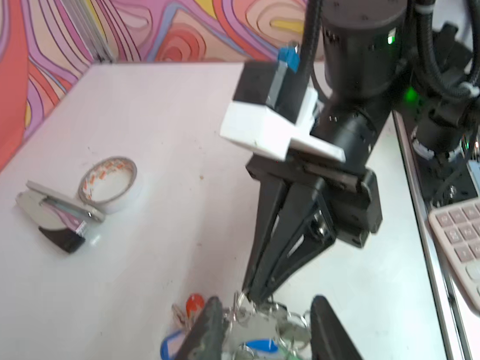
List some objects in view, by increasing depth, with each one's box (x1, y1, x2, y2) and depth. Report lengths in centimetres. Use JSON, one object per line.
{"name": "stapler", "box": [16, 181, 105, 253], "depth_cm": 41.0}
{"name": "tape roll", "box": [78, 157, 138, 215], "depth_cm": 47.4}

